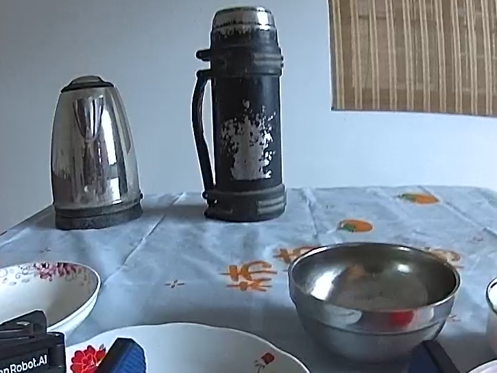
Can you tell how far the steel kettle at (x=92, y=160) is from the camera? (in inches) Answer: 25.1in.
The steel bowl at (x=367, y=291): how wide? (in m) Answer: 0.108m.
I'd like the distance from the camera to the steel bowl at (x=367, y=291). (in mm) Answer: 332mm.
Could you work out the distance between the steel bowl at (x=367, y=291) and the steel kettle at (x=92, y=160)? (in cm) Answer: 50.7cm.
